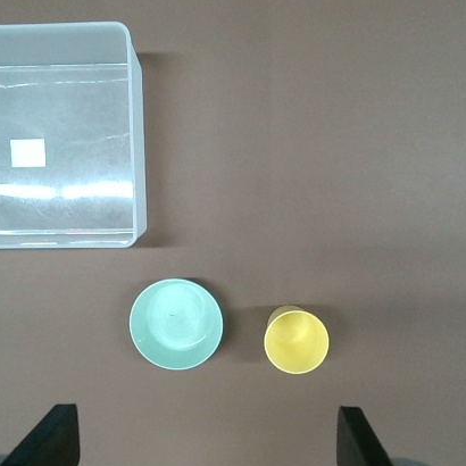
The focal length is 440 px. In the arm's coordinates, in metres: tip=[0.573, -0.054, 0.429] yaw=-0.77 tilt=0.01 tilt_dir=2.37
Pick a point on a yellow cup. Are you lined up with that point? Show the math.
Yellow cup: at (296, 335)
Going straight down, the gripper lands at: (232, 284)
Error right in the picture: about 0.084 m
Error up in the picture: about -0.072 m
Picture right, in the arm's axes = (cos(yaw), sin(yaw)) = (cos(-0.77), sin(-0.77)) = (0.718, -0.696)
Picture up, in the arm's axes = (-sin(yaw), cos(yaw)) = (0.696, 0.718)
Move = error right * picture right + error up * picture up = 0.084 * (0.718, -0.696) + (-0.072) * (0.696, 0.718) = (0.010, -0.110) m
Target = tip + move = (0.573, -0.054) + (0.010, -0.110) = (0.583, -0.164) m
Distance to move = sqrt(0.010^2 + (-0.110)^2) = 0.110 m
Lined up (within 0.02 m)? 0.110 >= 0.02, so no
